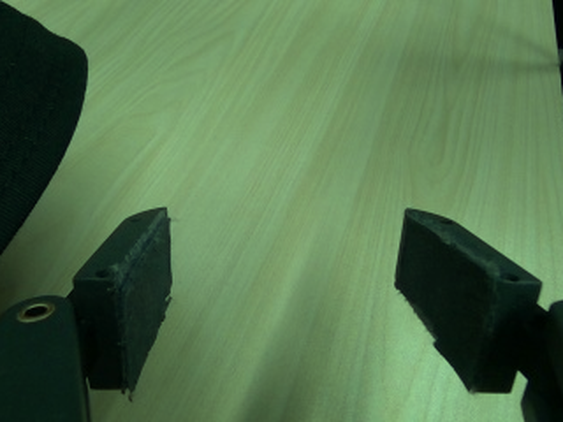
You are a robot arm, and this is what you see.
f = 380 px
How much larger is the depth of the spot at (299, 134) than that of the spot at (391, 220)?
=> Around 3.6 cm.
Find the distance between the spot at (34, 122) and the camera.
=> Around 9.1 cm.
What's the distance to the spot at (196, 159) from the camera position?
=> Around 21.7 cm.
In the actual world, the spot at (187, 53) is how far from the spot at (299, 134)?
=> Around 12.0 cm.
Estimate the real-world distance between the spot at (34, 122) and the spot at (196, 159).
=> Around 12.7 cm.
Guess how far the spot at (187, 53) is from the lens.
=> Around 28.2 cm.
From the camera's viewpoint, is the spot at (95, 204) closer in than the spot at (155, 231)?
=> No.
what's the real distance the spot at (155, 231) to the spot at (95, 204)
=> Around 12.4 cm.
